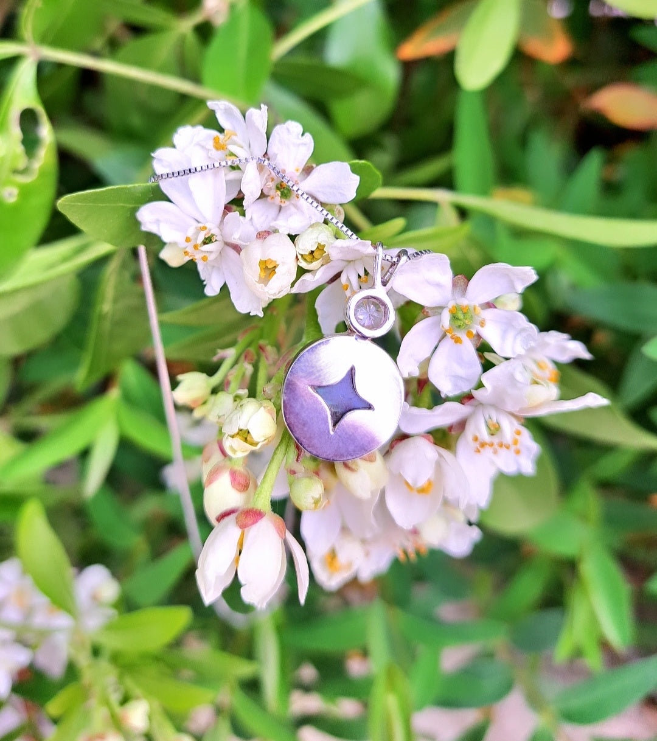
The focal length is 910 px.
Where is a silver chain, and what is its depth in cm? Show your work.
Pixel: (290, 185)
Edge pixels: (152, 176), (431, 252)
Span in the image = √((431 − 152)² + (252 − 176)²) = 289 px
True span ≈ 4.1 cm
Depth = focal length × true span ÷ span in the image = 910 × 4.1 ÷ 289 = 12.9 cm
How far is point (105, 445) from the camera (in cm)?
20.2
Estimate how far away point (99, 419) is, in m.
0.203
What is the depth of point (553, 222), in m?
0.175
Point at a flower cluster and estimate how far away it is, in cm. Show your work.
Pixel: (434, 350)
Edge pixels: (212, 106), (452, 554)
Span in the image = √((452 − 212)² + (554 − 106)²) = 508 px
True span ≈ 7.5 cm
Depth = focal length × true span ÷ span in the image = 910 × 7.5 ÷ 508 = 13.4 cm
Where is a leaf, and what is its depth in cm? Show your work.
Pixel: (115, 322)
Edge pixels: (89, 385), (131, 255)
Span in the image = √((131 − 89)² + (385 − 255)²) = 137 px
True span ≈ 2.6 cm
Depth = focal length × true span ÷ span in the image = 910 × 2.6 ÷ 137 = 17.3 cm
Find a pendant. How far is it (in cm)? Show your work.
Pixel: (347, 381)
Edge pixels: (323, 459), (401, 251)
Span in the image = √((401 − 323)² + (459 − 251)²) = 222 px
True span ≈ 3.2 cm
Depth = focal length × true span ÷ span in the image = 910 × 3.2 ÷ 222 = 13.1 cm
